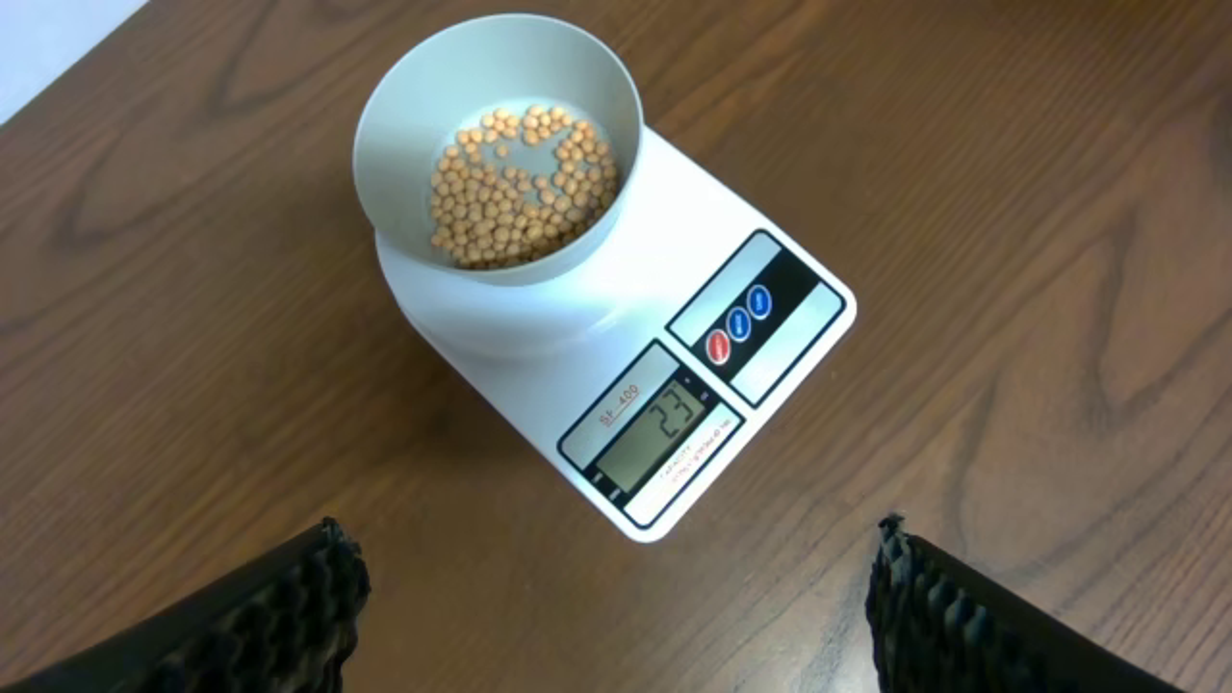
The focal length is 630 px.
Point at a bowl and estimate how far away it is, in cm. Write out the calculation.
Location: (507, 60)
Endpoints: (369, 99), (627, 190)
Apparent size = √((627 - 369)² + (190 - 99)²) = 274 px
True size ≈ 11.6 cm
Depth = focal length · true size / apparent size = 630 · 11.6 / 274 = 26.7 cm
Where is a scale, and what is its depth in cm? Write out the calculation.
Location: (640, 357)
Endpoints: (499, 410), (712, 177)
Apparent size = √((712 - 499)² + (410 - 177)²) = 316 px
True size ≈ 15.1 cm
Depth = focal length · true size / apparent size = 630 · 15.1 / 316 = 30.1 cm
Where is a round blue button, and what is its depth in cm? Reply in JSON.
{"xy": [759, 295], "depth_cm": 29.1}
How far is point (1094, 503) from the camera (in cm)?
27.2
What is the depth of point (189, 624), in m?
0.06
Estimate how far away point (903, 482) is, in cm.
28.2
